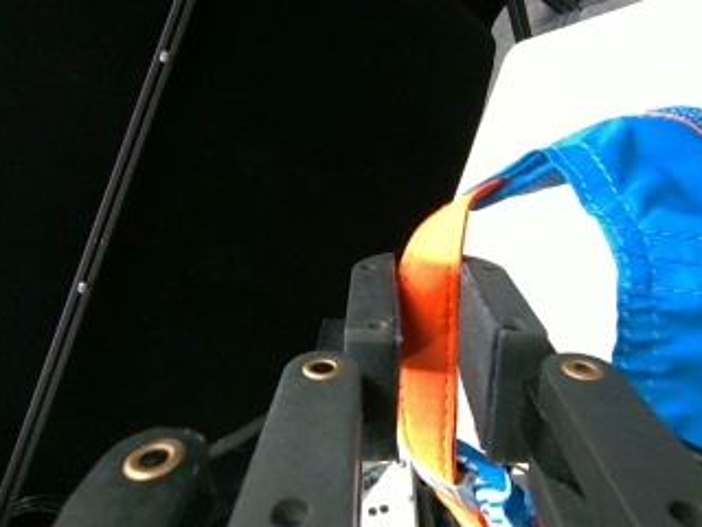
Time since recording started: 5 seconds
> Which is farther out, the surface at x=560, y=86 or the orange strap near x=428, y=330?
surface at x=560, y=86
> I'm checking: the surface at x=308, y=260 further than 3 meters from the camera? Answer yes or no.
No
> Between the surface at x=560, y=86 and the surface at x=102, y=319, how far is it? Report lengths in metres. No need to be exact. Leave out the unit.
1.04
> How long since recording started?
It has been 5 seconds since recording started.
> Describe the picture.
A black robotic gripper holds an orange strap attached to blue fabric, beside a white surface and a large dark area.
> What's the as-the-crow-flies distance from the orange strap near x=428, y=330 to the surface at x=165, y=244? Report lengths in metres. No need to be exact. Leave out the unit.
1.12
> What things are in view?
A black gripper, an orange strap, blue stitched fabric, a white surface and a dark panel are in view.
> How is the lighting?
The lighting is high in contrast, with the white surface very bright and the left side nearly black.
